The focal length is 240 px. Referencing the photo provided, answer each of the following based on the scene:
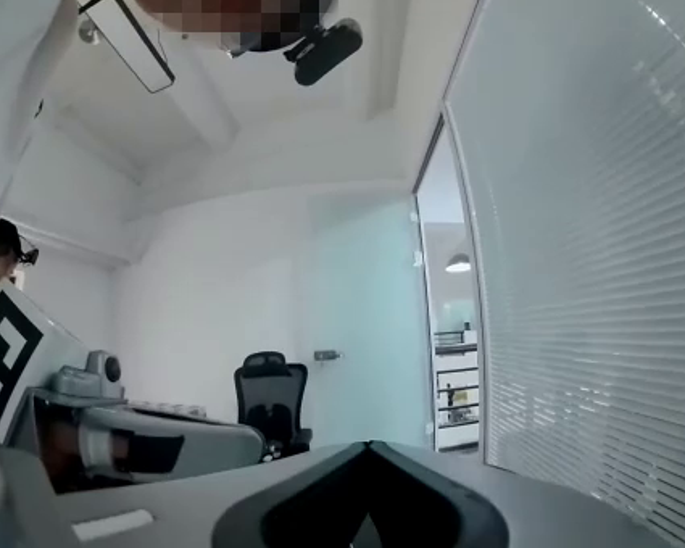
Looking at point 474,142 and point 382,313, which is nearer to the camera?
point 474,142

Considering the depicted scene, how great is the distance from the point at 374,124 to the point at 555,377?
2.71 meters

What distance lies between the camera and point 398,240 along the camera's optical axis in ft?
6.64

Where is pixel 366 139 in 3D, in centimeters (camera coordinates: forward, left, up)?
(238.2, -21.5, 136.5)

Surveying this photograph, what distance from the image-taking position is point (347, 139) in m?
2.40

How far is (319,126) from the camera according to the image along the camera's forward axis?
2493 millimetres

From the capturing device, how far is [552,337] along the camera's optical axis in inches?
19.85

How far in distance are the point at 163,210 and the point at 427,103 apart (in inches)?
104.33

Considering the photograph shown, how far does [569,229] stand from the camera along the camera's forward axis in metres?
0.46

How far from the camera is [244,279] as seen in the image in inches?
81.79

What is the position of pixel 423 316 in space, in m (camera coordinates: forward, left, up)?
(1.847, -0.642, -0.330)

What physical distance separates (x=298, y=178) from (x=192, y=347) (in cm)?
181.4

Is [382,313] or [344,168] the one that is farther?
[344,168]

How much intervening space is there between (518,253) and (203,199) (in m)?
2.68

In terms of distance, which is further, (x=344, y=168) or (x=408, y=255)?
(x=344, y=168)

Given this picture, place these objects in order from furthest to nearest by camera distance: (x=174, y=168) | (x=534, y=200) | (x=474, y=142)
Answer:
(x=174, y=168), (x=474, y=142), (x=534, y=200)

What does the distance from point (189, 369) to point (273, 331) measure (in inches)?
35.45

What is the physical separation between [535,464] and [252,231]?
7.954 ft

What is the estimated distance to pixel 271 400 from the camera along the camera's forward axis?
4.918 ft

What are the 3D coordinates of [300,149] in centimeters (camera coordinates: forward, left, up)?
(241.8, 43.3, 126.2)

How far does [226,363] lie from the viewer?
1.91 metres

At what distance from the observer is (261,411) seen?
146.4cm

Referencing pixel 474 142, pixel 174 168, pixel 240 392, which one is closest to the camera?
pixel 474 142
